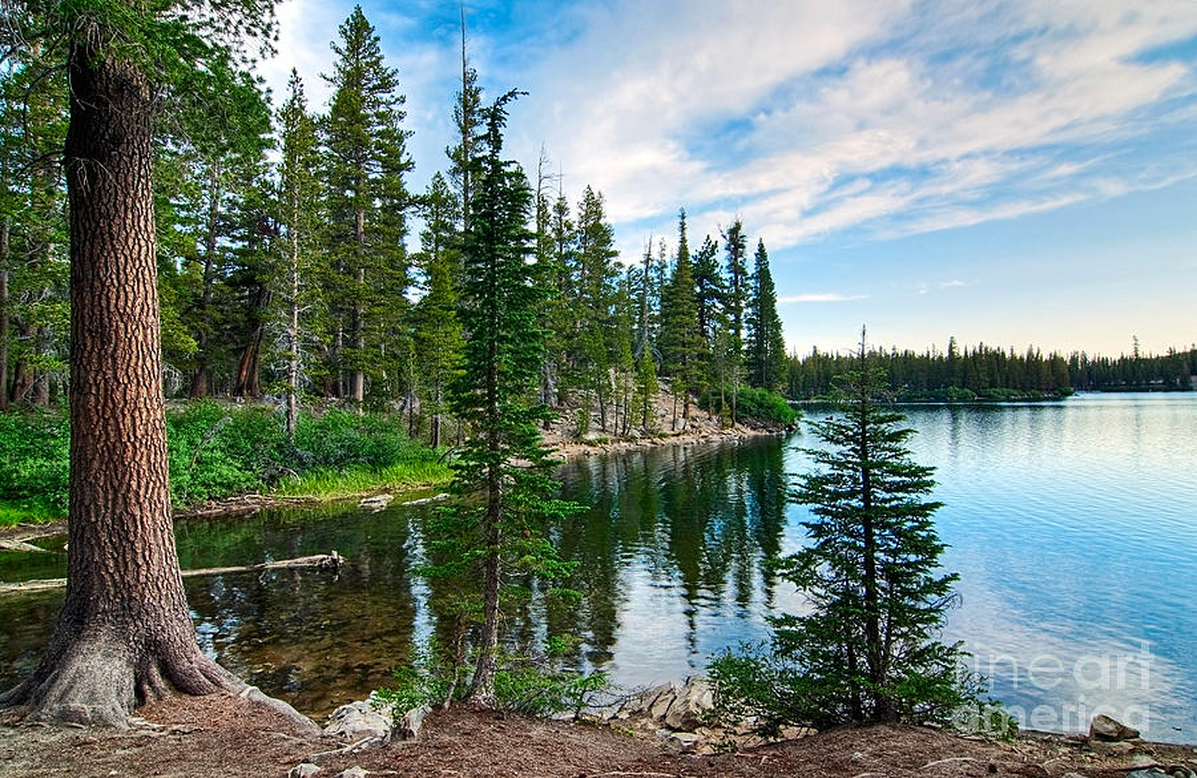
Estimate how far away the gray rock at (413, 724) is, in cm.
485.5
